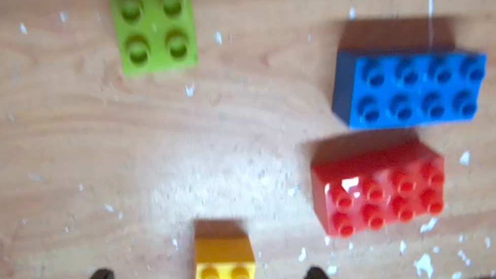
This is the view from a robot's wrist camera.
- Grasp planning: width of the blue brick at (394, 91)?
- 32 mm
- How long is the blue brick at (394, 91) in reality?
- 67 mm
- Give the depth of the yellow brick at (225, 256) relative to the camera.
- 183 mm
